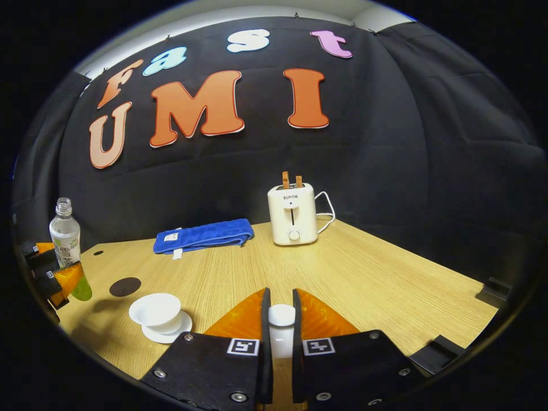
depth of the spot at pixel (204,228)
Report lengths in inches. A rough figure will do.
27 inches

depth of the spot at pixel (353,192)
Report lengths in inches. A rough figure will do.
29 inches

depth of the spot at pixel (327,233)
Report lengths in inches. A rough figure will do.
22 inches

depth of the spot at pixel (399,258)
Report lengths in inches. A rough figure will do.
12 inches

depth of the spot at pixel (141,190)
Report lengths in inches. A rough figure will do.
25 inches

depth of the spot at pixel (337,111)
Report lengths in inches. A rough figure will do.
25 inches

